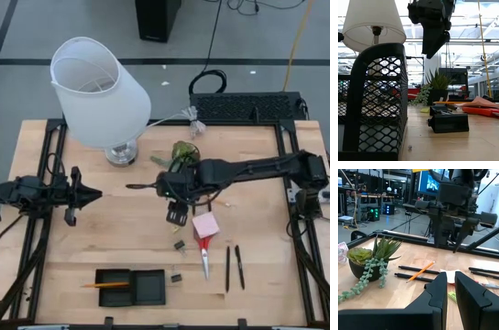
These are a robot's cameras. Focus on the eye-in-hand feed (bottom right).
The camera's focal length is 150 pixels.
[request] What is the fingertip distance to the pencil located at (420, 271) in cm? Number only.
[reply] 36.7
